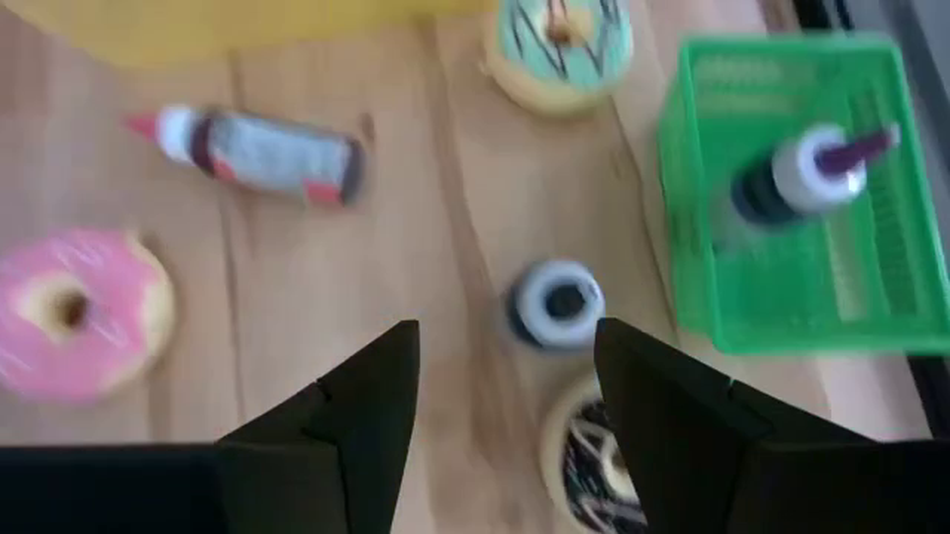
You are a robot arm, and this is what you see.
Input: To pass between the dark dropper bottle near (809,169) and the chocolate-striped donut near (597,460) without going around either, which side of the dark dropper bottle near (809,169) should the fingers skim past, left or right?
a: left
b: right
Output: a
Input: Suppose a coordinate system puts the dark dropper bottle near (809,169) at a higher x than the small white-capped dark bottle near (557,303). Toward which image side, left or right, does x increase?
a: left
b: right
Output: b
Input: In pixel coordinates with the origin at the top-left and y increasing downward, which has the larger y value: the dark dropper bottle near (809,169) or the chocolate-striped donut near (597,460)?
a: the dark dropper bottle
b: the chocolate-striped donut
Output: b
